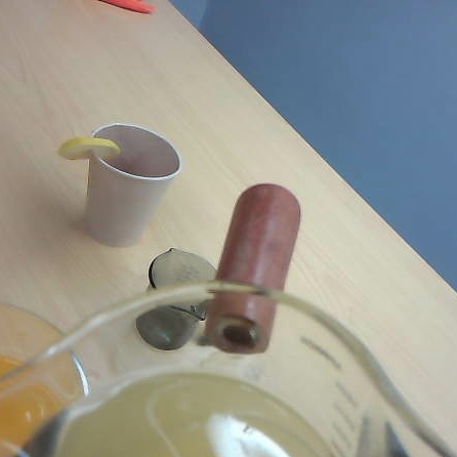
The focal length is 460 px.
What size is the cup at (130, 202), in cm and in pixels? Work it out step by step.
Actual span ≈ 10.9 cm
Endpoints: (126, 245), (139, 126)
Span in pixels = √((139 − 126)² + (245 − 126)²) = 120 px
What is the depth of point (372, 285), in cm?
57.1
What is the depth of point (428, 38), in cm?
153.3
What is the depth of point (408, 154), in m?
1.669
